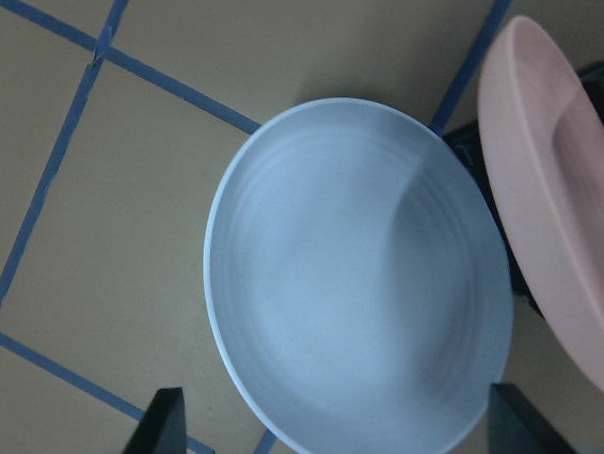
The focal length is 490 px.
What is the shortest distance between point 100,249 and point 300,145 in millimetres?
186

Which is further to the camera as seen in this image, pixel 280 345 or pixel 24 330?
pixel 24 330

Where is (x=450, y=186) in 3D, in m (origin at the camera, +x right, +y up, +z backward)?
(0.090, 0.025, -0.302)

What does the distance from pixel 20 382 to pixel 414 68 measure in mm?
383

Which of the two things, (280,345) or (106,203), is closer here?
(280,345)

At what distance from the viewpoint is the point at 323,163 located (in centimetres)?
29.6

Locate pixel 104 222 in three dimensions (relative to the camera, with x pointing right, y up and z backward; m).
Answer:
(-0.148, 0.003, -0.368)

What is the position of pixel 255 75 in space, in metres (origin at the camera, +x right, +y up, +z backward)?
(-0.033, 0.106, -0.345)

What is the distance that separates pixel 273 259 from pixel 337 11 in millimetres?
175

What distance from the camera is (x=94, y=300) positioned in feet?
1.24

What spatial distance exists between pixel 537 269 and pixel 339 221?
0.15 metres

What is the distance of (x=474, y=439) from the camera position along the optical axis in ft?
1.21

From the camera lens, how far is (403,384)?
29.8cm

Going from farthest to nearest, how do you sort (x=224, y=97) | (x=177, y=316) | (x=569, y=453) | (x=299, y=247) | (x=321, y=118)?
1. (x=177, y=316)
2. (x=224, y=97)
3. (x=299, y=247)
4. (x=321, y=118)
5. (x=569, y=453)

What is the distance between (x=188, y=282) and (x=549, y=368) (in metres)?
0.27

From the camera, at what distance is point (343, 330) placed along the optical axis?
12.26 inches

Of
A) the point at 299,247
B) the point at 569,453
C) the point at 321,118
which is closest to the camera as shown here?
the point at 569,453

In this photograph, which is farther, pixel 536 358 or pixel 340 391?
pixel 536 358

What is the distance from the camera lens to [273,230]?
29.3 centimetres

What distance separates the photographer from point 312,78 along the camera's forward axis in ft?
1.12

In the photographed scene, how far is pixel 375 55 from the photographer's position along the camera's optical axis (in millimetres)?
337

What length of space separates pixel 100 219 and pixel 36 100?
9.8 cm

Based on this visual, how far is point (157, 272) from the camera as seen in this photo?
37.0cm
